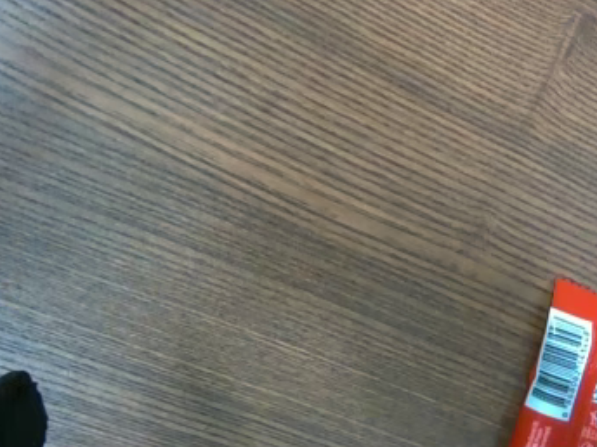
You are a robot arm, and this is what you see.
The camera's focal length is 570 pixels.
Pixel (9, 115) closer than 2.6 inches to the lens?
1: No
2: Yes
1
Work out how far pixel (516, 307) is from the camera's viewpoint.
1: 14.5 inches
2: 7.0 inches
2
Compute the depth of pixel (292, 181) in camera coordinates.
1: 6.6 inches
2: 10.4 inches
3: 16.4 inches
1
